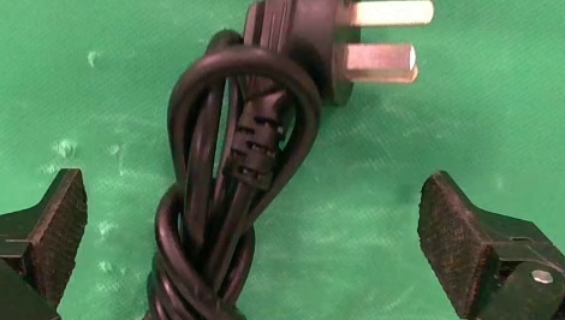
With the spot at pixel (58, 247) as zero, what's the depth of the spot at pixel (491, 142)?
[1] 0.099 m
[2] 0.047 m
2
Distance between the spot at pixel (54, 67) and the spot at pixel (441, 233) please
[1] 0.124 m
[2] 0.077 m
1
Is the spot at pixel (241, 129) farther from the camera than the spot at pixel (487, 30)?
[1] Yes
[2] No
2
please estimate depth for the spot at pixel (177, 25)
[1] 0.421 m
[2] 0.690 m
[3] 0.257 m
[4] 0.157 m
4
Depth of the spot at pixel (441, 233) from the viewer?
[1] 0.147 m
[2] 0.076 m
1
